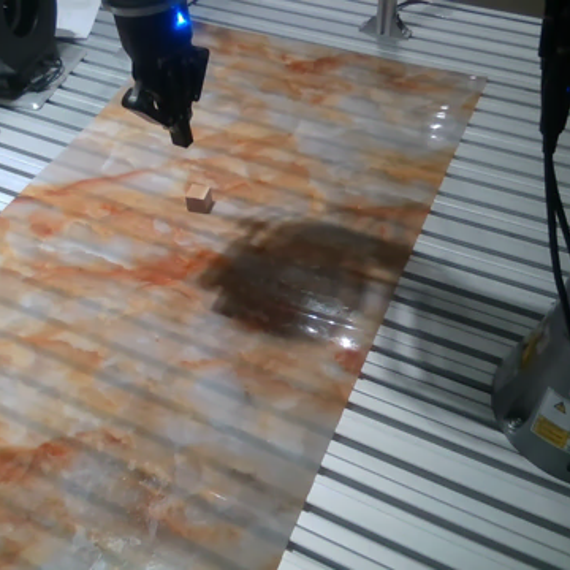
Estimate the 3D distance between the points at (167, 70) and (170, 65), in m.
0.015
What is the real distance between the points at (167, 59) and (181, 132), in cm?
8.8
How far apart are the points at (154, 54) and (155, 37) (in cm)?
1.9
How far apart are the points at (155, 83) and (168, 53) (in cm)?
4.0
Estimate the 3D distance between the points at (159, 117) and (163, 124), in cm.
1.2
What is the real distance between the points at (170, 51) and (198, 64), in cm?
8.4
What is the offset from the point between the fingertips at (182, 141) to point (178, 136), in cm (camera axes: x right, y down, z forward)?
-0.3, -0.1, -2.2
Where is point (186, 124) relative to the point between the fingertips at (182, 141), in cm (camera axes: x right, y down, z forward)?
0.6, -1.6, -1.9
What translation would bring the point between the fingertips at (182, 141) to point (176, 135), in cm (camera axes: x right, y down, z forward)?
-0.4, -0.2, -2.6
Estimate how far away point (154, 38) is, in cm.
71.0
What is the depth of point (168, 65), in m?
0.759
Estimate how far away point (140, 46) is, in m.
0.718
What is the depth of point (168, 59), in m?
0.757
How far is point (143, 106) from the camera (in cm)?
74.5
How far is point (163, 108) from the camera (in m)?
0.805
